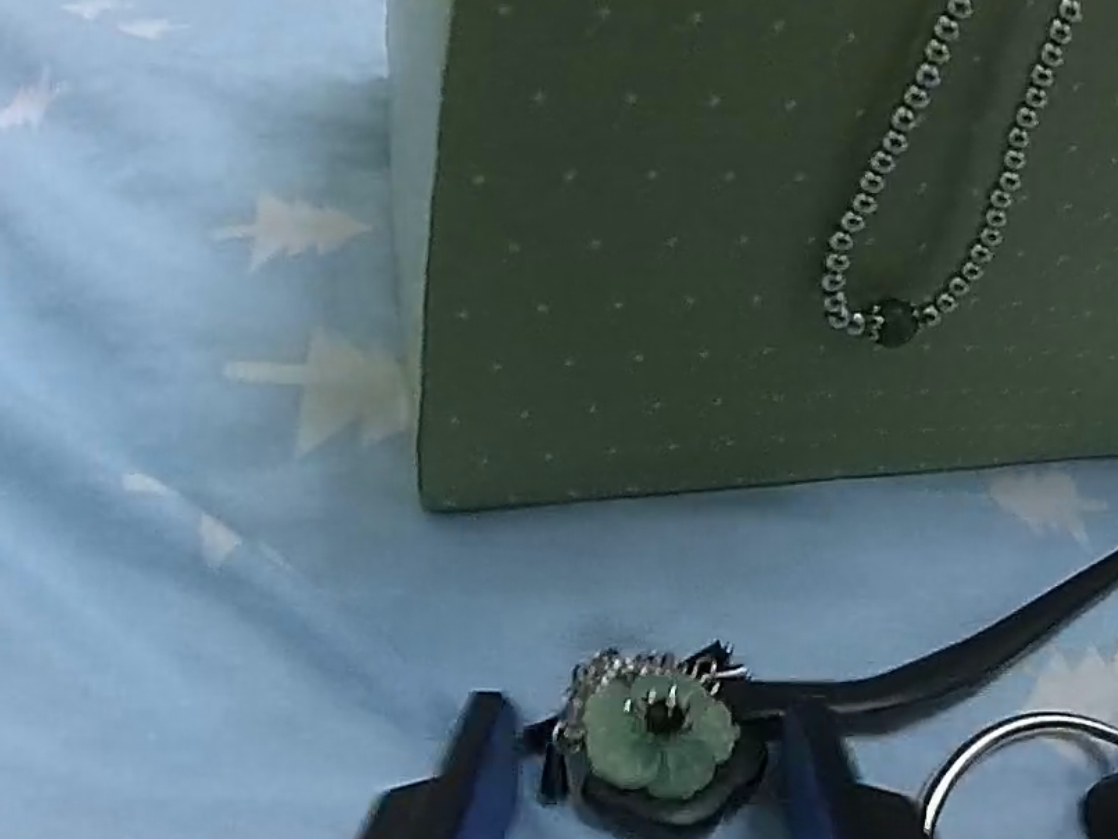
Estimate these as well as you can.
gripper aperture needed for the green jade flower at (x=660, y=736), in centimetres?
2.0
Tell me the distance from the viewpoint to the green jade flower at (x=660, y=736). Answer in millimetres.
110
